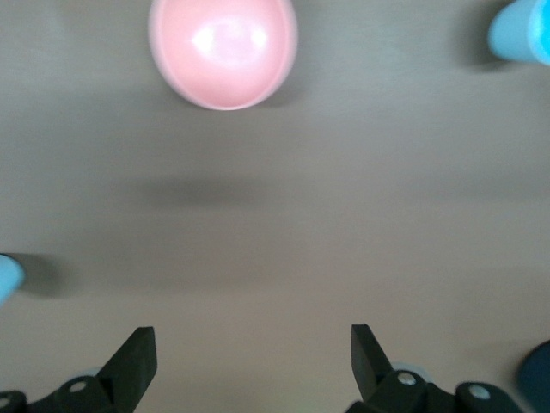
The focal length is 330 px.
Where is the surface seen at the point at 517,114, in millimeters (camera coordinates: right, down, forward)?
(286, -110, 391)

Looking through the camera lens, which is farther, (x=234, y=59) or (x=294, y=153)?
(x=294, y=153)

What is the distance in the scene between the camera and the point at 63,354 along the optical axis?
534 mm

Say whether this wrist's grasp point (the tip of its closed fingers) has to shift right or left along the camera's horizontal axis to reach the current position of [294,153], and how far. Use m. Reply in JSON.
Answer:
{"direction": "right", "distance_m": 0.032}

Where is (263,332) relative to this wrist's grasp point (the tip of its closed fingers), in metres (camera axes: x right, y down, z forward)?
(-0.010, 0.133, 0.349)

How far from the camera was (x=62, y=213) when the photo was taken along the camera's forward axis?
445 millimetres

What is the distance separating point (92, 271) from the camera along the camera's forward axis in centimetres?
47.7

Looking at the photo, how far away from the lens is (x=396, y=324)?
504 millimetres

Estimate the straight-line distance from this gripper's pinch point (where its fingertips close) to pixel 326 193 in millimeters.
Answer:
287

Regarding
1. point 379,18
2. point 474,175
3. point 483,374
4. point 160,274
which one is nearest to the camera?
point 379,18

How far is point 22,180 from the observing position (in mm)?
428

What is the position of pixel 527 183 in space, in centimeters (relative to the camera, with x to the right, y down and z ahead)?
(32.0, -3.1, 42.1)

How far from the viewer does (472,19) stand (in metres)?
0.357

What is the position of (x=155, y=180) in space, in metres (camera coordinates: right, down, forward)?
(-0.157, -0.035, 0.427)

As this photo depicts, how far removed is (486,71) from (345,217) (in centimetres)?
23.4

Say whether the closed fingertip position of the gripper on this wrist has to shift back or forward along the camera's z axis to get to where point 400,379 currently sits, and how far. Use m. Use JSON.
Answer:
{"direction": "back", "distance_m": 0.061}

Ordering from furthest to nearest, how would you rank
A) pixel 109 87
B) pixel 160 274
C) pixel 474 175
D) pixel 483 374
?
pixel 483 374 > pixel 160 274 > pixel 474 175 > pixel 109 87

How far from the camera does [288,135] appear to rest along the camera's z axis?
1.325 ft

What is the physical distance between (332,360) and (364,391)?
1.466ft

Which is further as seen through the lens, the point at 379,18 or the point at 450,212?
the point at 450,212

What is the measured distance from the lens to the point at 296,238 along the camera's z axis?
0.454 m

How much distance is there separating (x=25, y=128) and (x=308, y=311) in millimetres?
446

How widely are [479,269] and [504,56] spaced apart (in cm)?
27.8

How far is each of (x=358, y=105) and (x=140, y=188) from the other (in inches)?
11.50

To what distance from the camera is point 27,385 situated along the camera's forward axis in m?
0.560

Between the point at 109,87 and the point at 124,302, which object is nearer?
the point at 109,87

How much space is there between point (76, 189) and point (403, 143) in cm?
42.2
